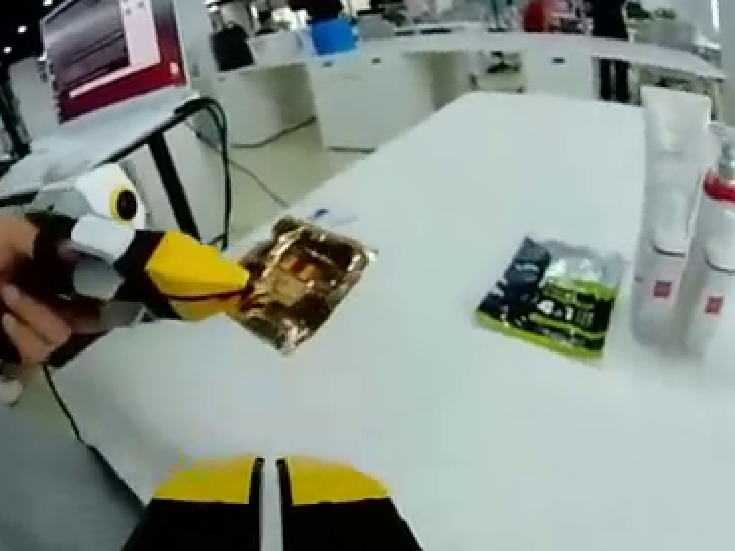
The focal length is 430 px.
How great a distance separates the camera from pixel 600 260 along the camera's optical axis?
1.278 feet

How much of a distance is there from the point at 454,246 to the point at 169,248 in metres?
0.32

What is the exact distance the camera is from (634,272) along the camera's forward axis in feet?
1.03

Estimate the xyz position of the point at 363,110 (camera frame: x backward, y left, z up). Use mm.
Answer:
(-2766, -7, 1113)

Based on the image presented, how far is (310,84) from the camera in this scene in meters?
2.83

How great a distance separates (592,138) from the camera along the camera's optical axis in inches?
27.26

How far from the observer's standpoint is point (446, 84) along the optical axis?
298.0 centimetres

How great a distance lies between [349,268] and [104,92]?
0.59 metres

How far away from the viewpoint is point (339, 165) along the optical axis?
2812 mm

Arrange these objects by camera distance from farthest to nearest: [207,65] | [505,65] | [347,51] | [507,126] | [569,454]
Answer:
[505,65] → [207,65] → [347,51] → [507,126] → [569,454]

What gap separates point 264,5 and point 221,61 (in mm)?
2222

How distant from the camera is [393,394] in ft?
0.98

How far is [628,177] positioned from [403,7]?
5.57 metres

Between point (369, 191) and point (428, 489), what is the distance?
441 millimetres

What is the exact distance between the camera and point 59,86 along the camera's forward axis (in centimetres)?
55.4

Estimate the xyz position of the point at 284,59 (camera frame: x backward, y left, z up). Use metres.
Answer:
(-2.909, 0.561, 1.635)

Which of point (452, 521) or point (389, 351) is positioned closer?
point (452, 521)

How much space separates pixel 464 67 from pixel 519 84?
131.4cm

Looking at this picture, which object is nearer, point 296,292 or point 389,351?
point 296,292

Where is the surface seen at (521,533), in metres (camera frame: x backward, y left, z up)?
(-0.199, -0.095, -0.141)

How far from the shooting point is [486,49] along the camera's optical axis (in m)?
2.16

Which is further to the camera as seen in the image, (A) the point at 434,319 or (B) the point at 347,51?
(B) the point at 347,51

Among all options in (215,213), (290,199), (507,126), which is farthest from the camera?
(290,199)
